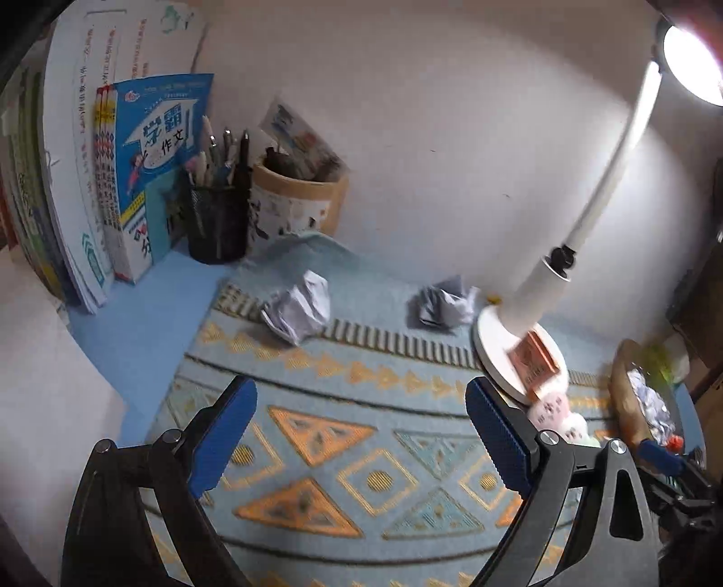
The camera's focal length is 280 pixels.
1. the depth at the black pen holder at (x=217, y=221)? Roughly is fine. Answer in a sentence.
The z-distance from the camera to the black pen holder at (x=217, y=221) is 10 inches.
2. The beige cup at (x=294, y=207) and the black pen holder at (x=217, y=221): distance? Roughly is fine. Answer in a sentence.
A straight line from the beige cup at (x=294, y=207) to the black pen holder at (x=217, y=221) would be 4 inches long.
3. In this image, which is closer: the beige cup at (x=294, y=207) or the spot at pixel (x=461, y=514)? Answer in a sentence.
Of the spot at pixel (x=461, y=514) and the beige cup at (x=294, y=207), the one nearer the lens is the spot at pixel (x=461, y=514).
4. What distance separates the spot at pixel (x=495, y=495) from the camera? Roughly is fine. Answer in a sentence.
The camera sees the spot at pixel (x=495, y=495) at a depth of 7 inches.
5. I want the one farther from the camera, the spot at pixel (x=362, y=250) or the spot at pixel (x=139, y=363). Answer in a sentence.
Between the spot at pixel (x=362, y=250) and the spot at pixel (x=139, y=363), the greater distance from the camera belongs to the spot at pixel (x=362, y=250).
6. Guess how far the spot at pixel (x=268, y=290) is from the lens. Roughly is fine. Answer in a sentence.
The camera sees the spot at pixel (x=268, y=290) at a depth of 11 inches.
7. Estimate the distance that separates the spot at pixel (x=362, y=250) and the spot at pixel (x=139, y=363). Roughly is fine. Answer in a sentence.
The distance separating the spot at pixel (x=362, y=250) and the spot at pixel (x=139, y=363) is roughly 11 inches.
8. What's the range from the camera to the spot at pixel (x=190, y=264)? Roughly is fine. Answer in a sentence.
Along the camera's viewing axis, the spot at pixel (x=190, y=264) is 11 inches out.
